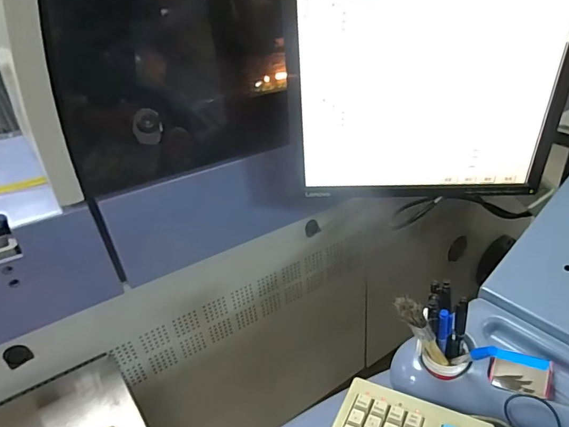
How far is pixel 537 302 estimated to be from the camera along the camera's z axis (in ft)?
1.53

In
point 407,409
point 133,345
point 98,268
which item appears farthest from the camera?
point 133,345

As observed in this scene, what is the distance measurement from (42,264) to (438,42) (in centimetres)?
58.1

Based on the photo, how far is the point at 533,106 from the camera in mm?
545

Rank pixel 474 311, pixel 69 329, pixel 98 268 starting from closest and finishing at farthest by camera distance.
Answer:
pixel 474 311, pixel 98 268, pixel 69 329

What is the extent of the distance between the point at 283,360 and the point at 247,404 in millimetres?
133

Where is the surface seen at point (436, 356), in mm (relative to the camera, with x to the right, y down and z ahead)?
(170, 159, 442)

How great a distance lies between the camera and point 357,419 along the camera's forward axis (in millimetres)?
426

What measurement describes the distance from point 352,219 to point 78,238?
21.57 inches

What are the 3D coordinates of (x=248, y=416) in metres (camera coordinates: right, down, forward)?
(-0.082, 0.490, 1.015)

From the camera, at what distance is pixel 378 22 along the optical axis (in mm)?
510

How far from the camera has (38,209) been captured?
60.5 cm

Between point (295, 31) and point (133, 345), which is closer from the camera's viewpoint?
point (295, 31)

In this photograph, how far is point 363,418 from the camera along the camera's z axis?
426 millimetres

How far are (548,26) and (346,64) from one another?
0.831ft

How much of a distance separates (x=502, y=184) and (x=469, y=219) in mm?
713

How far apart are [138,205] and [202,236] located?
0.369 ft

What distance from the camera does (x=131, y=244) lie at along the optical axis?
65.5 cm

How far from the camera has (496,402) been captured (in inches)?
16.30

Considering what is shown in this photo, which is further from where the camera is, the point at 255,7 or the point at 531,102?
the point at 255,7

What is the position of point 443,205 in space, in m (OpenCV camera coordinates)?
(0.452, -0.022, 1.145)

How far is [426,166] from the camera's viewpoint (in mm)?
601
